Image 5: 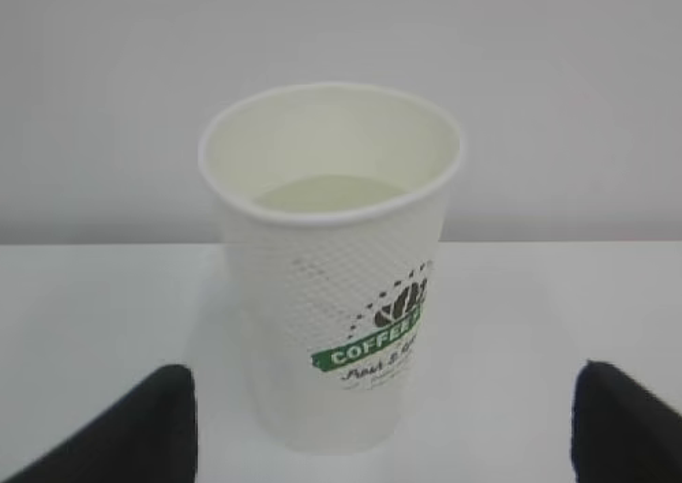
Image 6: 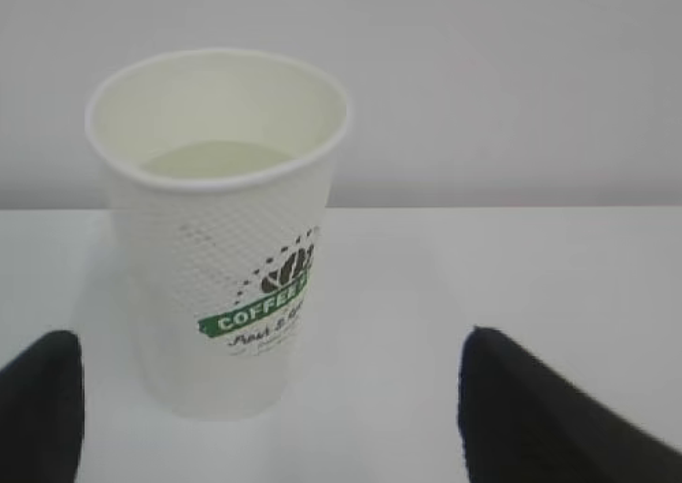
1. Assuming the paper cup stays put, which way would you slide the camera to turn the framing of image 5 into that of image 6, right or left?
right
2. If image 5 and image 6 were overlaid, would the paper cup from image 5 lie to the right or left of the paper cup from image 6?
right
